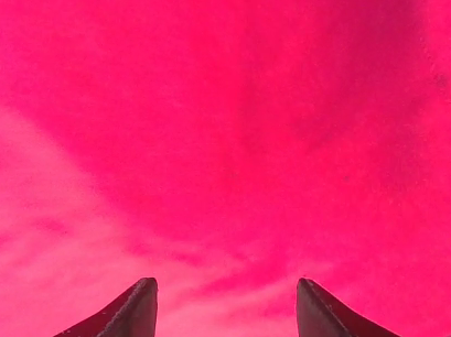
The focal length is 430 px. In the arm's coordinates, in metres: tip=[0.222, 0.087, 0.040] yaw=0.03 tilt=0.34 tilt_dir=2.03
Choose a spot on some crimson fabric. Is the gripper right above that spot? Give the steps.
Crimson fabric: at (227, 132)
Where the gripper would land: (237, 238)
Offset right in the picture ~ -0.004 m
Offset up in the picture ~ 0.045 m
Picture right, in the arm's axes = (cos(yaw), sin(yaw)) = (cos(0.03), sin(0.03)) = (1.000, 0.030)
Picture up, in the arm's axes = (-sin(yaw), cos(yaw)) = (-0.030, 1.000)
Move = offset right * picture right + offset up * picture up = -0.004 * (1.000, 0.030) + 0.045 * (-0.030, 1.000) = (-0.005, 0.045) m
Goal = tip + move = (0.222, 0.087) + (-0.005, 0.045) = (0.217, 0.132) m
Length of the move = sqrt((-0.005)**2 + 0.045**2) = 0.045 m
Lined up (within 0.02 m)? 0.045 >= 0.02, so no
